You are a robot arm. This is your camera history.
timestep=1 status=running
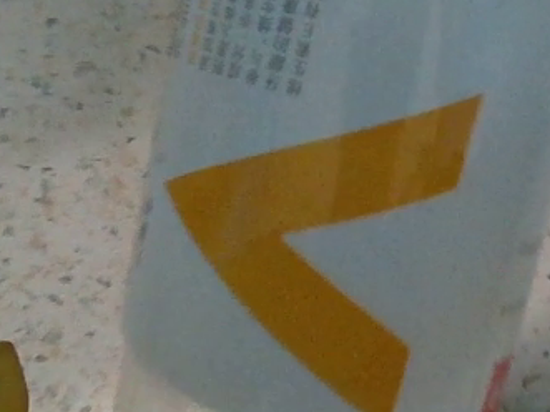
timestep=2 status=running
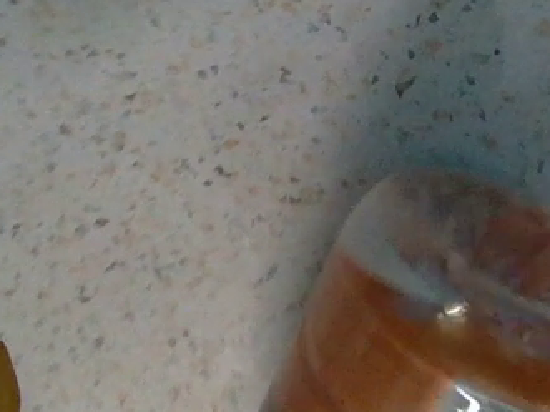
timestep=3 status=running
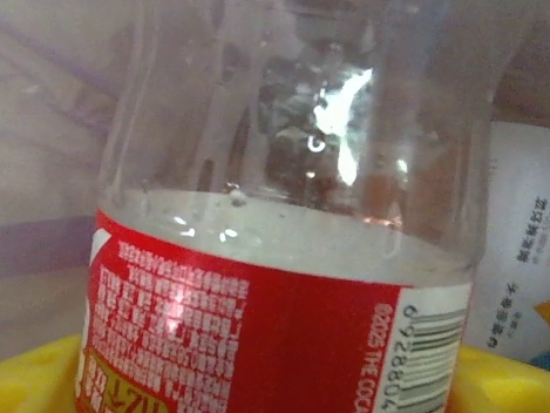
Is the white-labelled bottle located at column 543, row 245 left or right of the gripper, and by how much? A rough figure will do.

right: 12 centimetres

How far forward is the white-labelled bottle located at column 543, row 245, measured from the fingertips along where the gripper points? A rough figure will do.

roughly 9 centimetres

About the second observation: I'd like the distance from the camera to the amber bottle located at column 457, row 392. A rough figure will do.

roughly 9 centimetres

